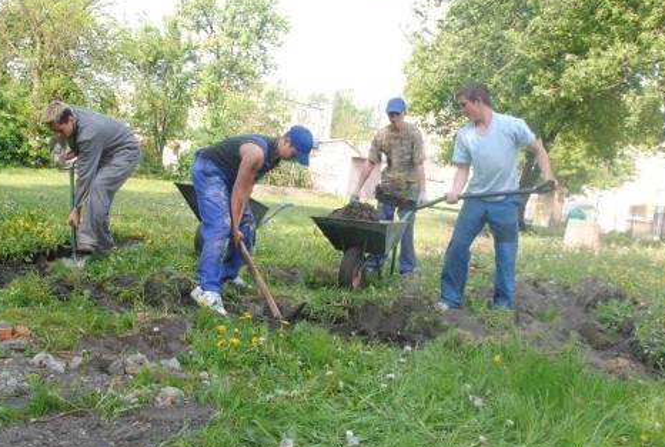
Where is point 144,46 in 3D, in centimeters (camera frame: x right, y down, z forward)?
(-836, -787, 3278)

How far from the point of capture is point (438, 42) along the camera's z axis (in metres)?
18.5

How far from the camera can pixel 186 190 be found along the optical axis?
6898 millimetres

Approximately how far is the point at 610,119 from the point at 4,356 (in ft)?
65.2

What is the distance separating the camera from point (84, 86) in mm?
26946

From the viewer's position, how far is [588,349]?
4.46m

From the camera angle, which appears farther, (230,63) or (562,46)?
(230,63)

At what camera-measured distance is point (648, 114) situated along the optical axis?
1823 cm

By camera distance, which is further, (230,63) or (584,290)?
(230,63)

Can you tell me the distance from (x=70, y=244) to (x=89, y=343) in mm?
3215

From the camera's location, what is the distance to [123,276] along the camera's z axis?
5.48m

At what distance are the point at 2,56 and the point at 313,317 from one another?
24.4m

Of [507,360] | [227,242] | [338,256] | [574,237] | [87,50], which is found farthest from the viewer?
[87,50]

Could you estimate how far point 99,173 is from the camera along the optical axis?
6463mm

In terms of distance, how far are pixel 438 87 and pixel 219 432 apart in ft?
57.5

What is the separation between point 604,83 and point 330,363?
1398cm

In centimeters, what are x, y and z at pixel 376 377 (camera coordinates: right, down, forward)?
(21, 73, 350)

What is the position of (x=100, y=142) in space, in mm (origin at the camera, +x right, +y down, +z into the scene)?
(-2029, -712, 6399)

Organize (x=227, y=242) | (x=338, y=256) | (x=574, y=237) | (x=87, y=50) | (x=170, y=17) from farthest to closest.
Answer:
(x=170, y=17) → (x=87, y=50) → (x=574, y=237) → (x=338, y=256) → (x=227, y=242)

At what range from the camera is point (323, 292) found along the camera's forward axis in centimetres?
583

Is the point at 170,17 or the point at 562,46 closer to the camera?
the point at 562,46

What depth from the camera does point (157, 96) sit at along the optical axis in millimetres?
31136

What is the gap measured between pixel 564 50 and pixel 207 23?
25.5 metres
